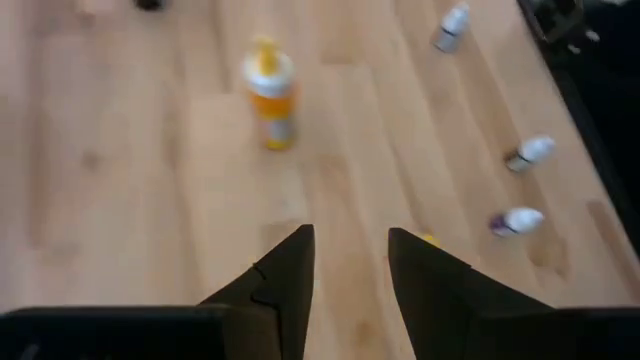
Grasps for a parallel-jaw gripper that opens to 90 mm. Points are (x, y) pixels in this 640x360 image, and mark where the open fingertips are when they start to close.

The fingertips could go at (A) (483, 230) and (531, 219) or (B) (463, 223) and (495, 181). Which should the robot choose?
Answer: A

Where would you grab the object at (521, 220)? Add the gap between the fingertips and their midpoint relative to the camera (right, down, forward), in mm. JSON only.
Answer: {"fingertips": [[482, 194], [535, 253]], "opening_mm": 61, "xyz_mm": [153, 33, 265]}

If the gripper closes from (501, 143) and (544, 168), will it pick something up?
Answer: Yes

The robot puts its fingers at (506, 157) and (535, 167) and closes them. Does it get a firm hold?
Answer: Yes

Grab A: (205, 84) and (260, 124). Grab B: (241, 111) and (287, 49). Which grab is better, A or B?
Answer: B

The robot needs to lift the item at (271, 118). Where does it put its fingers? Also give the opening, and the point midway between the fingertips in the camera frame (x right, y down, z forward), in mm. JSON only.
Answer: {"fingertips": [[217, 83], [321, 88]], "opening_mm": 67, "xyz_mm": [-34, -63, 210]}

